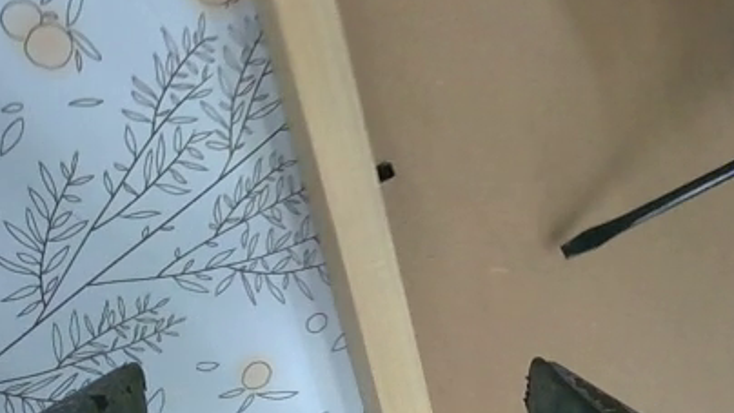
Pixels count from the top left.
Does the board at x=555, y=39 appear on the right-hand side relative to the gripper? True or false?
True.
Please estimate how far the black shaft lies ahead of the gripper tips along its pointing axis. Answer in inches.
3 in.
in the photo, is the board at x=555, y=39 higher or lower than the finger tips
Higher.
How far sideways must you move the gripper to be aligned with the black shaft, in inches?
Right 3 in.
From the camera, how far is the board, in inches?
8 in.
